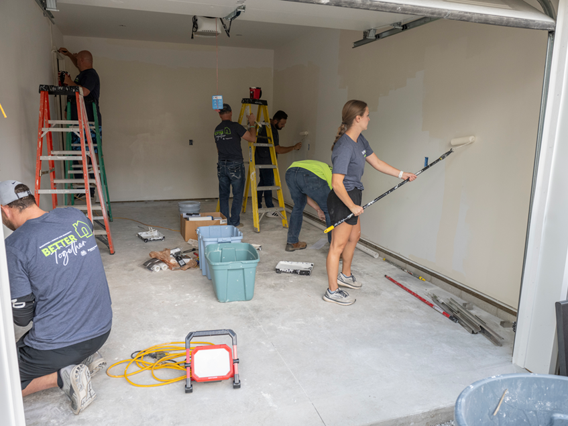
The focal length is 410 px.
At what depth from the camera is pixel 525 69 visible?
266 cm

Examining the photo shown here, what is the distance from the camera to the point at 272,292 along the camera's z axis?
3306mm

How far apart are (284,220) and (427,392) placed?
11.9ft

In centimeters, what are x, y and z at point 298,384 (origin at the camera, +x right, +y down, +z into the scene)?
(7, 88, 210)

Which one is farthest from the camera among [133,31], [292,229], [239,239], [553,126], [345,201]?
[133,31]

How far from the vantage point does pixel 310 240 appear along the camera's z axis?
4.88m

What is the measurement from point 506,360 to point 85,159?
12.4ft

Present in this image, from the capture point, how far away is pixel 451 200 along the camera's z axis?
10.9 feet

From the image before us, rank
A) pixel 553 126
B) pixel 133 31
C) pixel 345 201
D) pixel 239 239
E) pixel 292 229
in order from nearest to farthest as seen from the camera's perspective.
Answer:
pixel 553 126
pixel 345 201
pixel 239 239
pixel 292 229
pixel 133 31

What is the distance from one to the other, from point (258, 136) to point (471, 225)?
314 centimetres

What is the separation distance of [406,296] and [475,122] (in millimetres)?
1423

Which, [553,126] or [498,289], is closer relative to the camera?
[553,126]

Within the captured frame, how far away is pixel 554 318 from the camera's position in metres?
2.12

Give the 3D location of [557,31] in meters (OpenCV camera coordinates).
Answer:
(1.33, -0.88, 2.02)

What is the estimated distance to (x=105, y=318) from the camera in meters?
2.03

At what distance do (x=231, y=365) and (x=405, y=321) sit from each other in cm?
134

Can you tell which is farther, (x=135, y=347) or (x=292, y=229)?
(x=292, y=229)

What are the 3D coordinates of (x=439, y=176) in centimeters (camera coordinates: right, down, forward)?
(130, -30, 345)

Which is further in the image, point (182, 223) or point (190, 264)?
point (182, 223)

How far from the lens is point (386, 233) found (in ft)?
13.9

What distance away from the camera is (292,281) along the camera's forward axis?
3.56m

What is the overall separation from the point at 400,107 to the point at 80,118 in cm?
311

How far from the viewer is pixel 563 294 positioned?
209 centimetres
